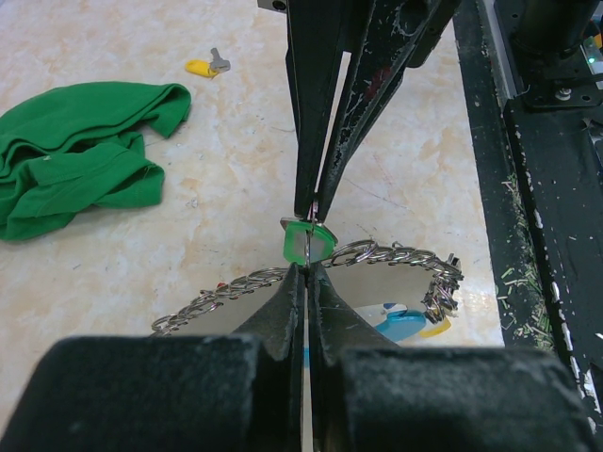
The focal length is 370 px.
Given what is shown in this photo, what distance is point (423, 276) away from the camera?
169 millimetres

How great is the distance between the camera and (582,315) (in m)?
0.265

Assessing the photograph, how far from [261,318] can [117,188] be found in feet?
1.011

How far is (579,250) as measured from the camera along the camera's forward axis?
28.8 cm

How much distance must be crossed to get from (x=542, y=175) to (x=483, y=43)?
217 millimetres

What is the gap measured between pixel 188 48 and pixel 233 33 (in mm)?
62

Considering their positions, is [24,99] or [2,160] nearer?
[2,160]

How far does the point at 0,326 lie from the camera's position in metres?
0.312

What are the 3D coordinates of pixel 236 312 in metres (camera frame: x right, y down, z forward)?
(-0.033, 0.041, 0.175)

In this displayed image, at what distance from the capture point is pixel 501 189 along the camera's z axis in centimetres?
34.4

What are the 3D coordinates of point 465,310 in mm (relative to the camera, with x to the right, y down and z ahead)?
(121, 63, 278)

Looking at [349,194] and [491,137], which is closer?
[349,194]

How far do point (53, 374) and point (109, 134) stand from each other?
15.86 inches

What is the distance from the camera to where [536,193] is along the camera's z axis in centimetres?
31.8

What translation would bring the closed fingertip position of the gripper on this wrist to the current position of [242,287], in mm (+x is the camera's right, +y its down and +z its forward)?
(-29, 8, 12)

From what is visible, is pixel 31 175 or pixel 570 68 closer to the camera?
pixel 31 175

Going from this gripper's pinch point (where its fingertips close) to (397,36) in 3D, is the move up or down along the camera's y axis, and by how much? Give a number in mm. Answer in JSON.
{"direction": "up", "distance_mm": 76}

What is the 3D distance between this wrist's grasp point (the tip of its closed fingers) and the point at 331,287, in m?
0.033

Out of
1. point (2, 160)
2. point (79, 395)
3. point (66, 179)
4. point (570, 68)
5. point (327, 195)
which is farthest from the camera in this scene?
point (570, 68)

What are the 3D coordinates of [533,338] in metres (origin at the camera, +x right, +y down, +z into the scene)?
(0.173, 0.085, 0.278)

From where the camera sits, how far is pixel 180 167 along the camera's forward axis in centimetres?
38.0

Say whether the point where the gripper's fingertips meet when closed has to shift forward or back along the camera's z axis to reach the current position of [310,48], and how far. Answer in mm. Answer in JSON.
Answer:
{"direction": "back", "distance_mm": 37}

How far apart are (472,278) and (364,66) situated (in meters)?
0.228

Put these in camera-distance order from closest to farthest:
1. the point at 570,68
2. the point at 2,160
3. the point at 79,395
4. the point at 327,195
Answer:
1. the point at 79,395
2. the point at 327,195
3. the point at 2,160
4. the point at 570,68

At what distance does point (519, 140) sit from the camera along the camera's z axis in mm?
348

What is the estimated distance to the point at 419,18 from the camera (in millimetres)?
105

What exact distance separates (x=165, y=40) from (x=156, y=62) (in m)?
0.046
